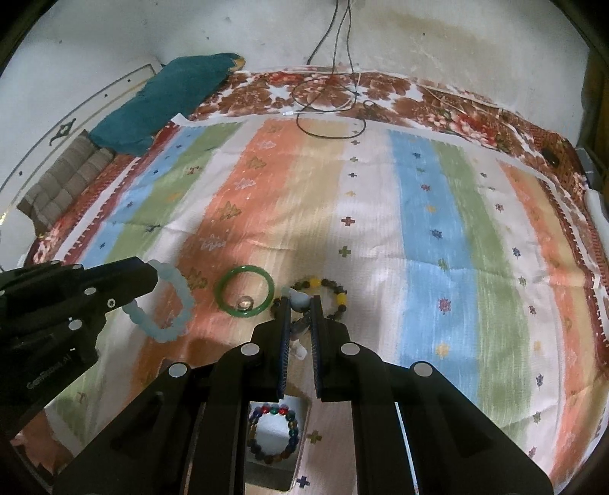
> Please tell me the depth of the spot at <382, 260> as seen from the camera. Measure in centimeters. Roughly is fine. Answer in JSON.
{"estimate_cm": 30}
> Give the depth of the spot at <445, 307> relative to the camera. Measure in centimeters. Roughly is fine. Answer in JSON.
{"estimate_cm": 25}
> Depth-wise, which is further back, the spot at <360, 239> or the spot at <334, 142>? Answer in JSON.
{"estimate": "spot at <334, 142>"}
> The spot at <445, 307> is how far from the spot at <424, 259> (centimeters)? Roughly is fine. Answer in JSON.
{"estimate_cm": 7}
